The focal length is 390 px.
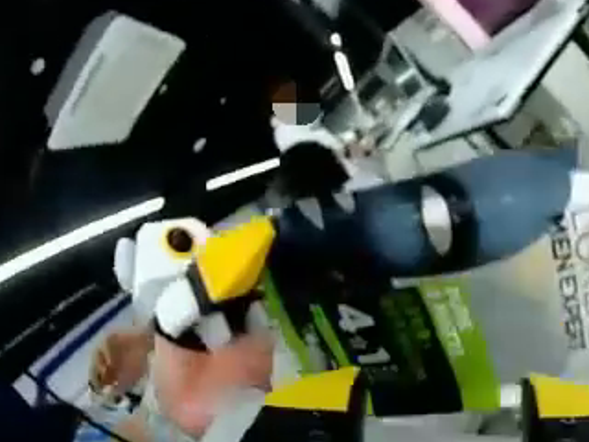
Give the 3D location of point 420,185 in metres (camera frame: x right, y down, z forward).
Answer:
(0.057, -0.016, 0.171)

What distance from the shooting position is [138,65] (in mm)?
2644

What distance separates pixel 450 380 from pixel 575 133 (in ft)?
6.11

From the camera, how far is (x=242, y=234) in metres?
0.18

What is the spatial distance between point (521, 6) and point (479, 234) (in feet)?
1.69

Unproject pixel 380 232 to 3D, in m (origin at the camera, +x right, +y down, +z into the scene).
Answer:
(0.037, 0.005, 0.168)

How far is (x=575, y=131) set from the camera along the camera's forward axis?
4.771ft

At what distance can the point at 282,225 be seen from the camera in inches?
7.11

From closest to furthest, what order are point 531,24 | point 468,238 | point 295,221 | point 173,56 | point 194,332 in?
point 468,238 → point 295,221 → point 194,332 → point 531,24 → point 173,56

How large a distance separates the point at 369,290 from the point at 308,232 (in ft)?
0.12

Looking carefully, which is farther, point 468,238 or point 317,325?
point 317,325

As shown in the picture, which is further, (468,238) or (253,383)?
(253,383)

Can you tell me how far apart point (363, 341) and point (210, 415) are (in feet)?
0.47

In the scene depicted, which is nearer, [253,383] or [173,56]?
[253,383]

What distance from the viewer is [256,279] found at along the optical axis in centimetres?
18.6

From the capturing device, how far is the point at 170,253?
0.894ft

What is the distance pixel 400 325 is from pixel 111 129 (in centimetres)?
340.8

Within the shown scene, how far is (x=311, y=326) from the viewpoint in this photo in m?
0.18

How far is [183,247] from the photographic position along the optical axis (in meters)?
0.28

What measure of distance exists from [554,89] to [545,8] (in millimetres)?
1330

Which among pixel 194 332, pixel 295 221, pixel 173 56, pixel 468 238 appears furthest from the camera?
pixel 173 56

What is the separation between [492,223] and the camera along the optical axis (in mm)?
151

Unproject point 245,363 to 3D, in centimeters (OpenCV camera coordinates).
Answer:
(-3.7, 9.2, 24.5)
